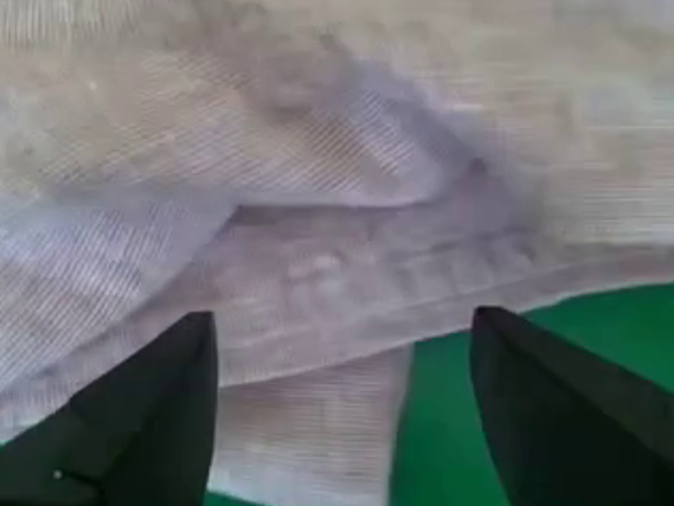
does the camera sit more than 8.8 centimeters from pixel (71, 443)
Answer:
no
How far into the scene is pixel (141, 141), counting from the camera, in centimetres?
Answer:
12.5 centimeters
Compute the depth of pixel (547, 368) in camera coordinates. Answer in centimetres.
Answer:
8.5 centimeters
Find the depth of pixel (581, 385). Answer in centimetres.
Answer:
8.0 centimeters
